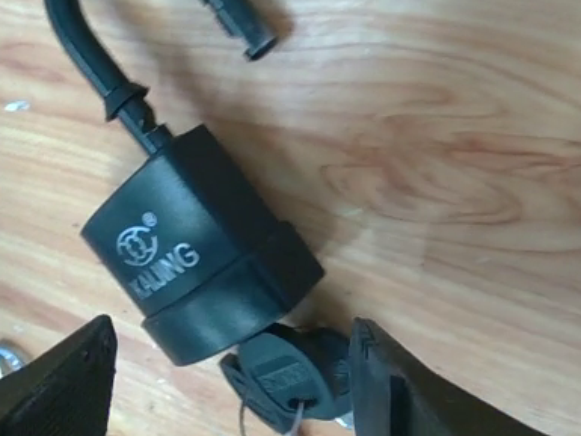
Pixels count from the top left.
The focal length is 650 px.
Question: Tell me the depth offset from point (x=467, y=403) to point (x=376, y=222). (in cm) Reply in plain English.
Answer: Around 6.4 cm, I think.

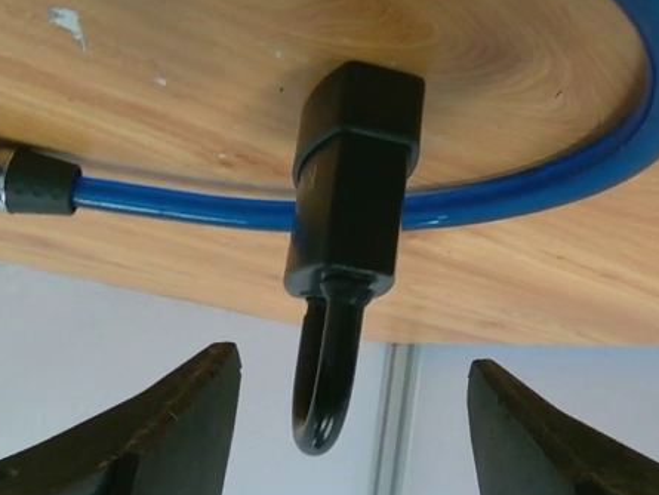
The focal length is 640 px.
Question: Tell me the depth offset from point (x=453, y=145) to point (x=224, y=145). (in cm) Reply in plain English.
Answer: Around 2.8 cm, I think.

